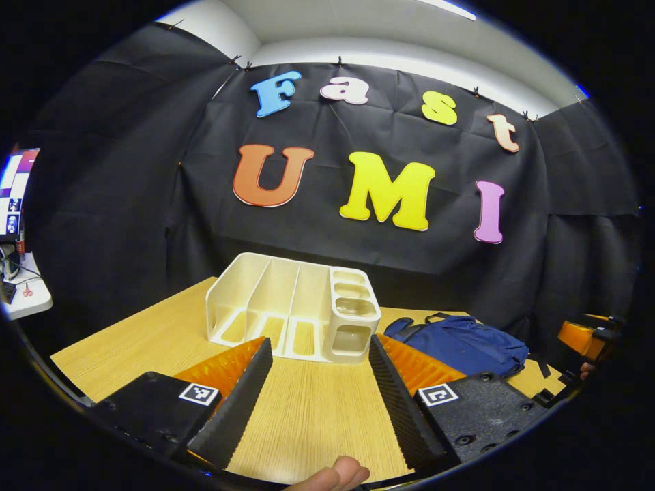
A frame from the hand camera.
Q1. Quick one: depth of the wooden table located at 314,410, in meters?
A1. 0.242

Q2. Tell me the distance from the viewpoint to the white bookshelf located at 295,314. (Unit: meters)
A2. 0.560

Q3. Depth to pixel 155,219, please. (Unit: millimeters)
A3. 642

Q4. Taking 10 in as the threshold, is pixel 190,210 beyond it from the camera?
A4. Yep.

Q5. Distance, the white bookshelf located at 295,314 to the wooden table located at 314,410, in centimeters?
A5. 33.4

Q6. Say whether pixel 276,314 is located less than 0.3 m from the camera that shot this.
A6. Nope.

